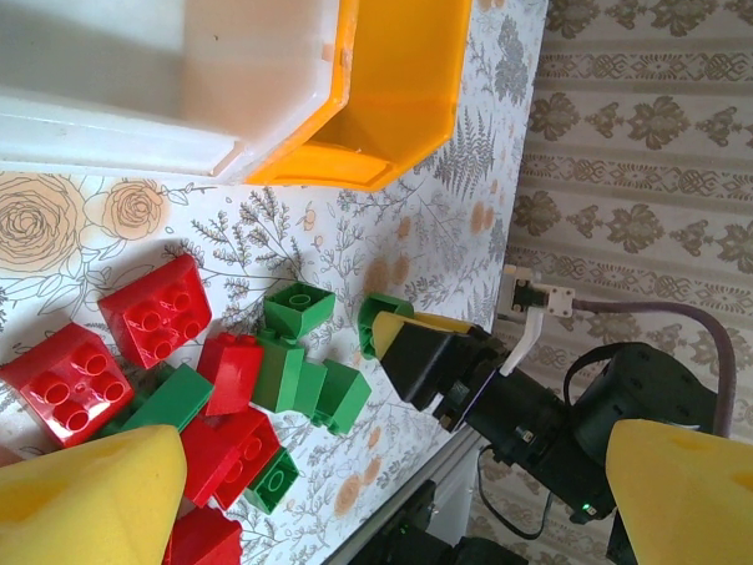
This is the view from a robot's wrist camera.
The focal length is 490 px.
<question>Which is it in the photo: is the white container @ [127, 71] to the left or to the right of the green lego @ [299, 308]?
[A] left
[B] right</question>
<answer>A</answer>
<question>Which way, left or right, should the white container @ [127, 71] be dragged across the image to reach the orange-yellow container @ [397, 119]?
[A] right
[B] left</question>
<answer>A</answer>
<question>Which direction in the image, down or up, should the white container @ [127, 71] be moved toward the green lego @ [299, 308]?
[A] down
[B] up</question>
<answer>A</answer>
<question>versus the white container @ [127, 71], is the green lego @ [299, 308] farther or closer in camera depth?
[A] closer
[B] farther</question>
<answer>B</answer>
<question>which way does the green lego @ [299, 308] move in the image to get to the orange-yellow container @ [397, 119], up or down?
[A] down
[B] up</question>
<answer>B</answer>
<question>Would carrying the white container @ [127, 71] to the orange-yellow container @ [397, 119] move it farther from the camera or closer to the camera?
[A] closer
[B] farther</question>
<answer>B</answer>
